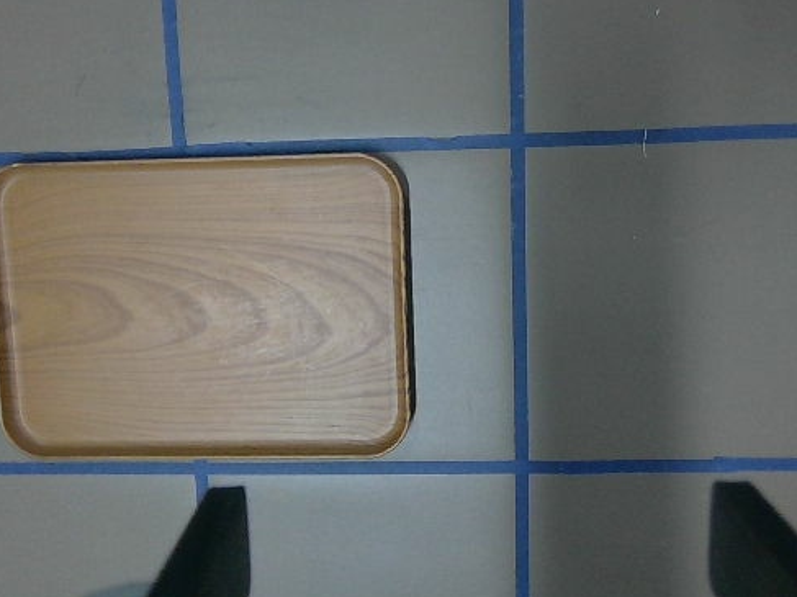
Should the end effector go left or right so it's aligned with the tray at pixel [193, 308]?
left
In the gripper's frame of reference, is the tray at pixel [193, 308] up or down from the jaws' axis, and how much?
4.2 cm down
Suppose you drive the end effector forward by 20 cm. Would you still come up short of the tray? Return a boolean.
true
